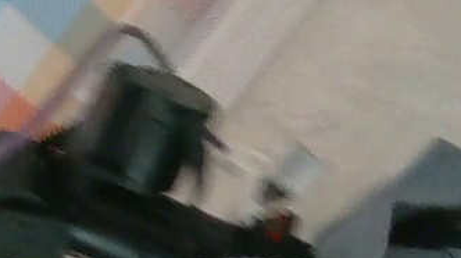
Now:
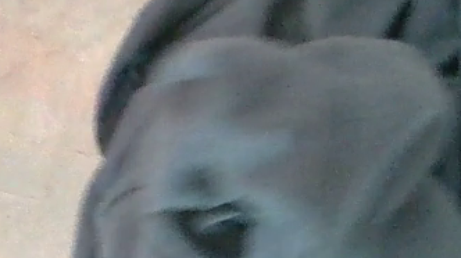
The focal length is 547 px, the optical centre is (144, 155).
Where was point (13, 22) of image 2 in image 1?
hidden
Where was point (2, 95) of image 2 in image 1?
out of view
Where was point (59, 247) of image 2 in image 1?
out of view
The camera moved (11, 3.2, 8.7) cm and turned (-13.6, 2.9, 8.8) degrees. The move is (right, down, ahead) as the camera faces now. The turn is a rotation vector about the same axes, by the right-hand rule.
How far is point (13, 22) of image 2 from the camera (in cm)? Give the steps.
Same point in image 1: hidden, so can't triangulate
Depth by eye ≈ 60.0 cm
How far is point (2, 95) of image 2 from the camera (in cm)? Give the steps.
Same point in image 1: out of view, so can't triangulate
Depth by eye ≈ 55.8 cm
